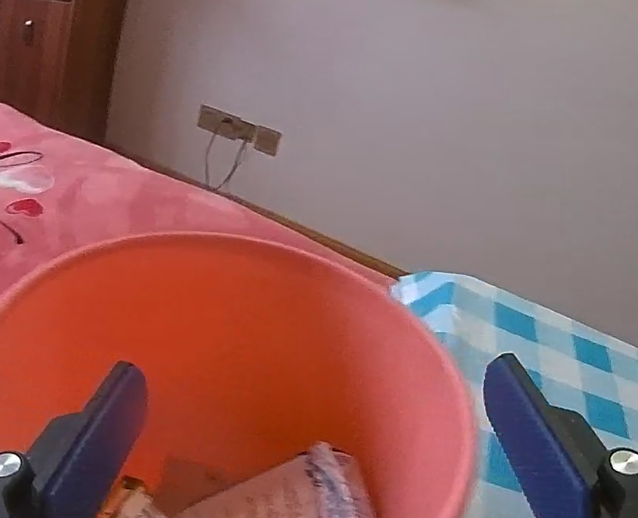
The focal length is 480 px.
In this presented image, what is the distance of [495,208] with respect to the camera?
1485 millimetres

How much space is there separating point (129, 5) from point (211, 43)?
447mm

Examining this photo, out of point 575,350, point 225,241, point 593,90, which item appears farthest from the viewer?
point 593,90

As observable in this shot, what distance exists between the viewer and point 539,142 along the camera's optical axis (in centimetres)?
135.2

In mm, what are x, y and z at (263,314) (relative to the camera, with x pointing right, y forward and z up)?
(-32, 281, -33)

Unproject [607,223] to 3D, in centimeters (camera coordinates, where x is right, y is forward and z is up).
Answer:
(94.3, 136.0, 10.7)

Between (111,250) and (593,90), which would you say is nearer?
(111,250)

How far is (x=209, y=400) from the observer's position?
11.42 inches

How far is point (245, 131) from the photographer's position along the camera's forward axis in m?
1.693

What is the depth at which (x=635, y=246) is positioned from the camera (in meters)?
1.350

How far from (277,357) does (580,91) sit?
4.522 feet

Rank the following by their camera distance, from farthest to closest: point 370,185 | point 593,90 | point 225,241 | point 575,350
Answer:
point 370,185
point 593,90
point 575,350
point 225,241

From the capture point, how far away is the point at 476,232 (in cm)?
154.2

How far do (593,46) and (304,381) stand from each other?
1406 mm

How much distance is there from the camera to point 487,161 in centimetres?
143.6

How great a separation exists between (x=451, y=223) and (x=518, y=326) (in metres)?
1.078

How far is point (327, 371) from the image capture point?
277mm

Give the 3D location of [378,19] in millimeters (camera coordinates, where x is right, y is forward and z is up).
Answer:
(191, 1374, 752)

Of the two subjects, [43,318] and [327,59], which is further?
[327,59]

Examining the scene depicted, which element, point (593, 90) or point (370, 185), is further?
point (370, 185)

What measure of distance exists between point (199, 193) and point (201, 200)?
0.028 m

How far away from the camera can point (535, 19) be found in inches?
47.36

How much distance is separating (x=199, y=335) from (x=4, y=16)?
2.046 m
